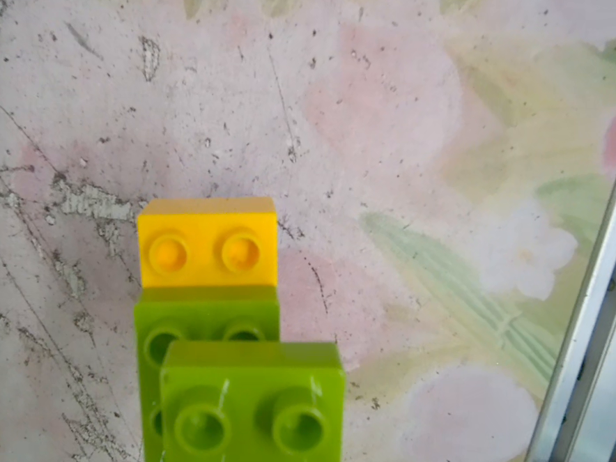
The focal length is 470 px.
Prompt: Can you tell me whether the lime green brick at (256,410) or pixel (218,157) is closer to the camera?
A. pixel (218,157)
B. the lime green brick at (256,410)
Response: B

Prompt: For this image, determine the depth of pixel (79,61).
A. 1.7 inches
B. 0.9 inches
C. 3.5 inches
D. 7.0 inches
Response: D

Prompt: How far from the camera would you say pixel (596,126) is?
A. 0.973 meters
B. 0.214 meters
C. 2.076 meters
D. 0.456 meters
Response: B

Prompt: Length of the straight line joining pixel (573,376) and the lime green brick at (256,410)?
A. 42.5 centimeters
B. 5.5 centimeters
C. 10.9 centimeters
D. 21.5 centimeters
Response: D

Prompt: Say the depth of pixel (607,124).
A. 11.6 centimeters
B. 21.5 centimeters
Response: B

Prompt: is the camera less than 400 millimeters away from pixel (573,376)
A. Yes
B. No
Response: A

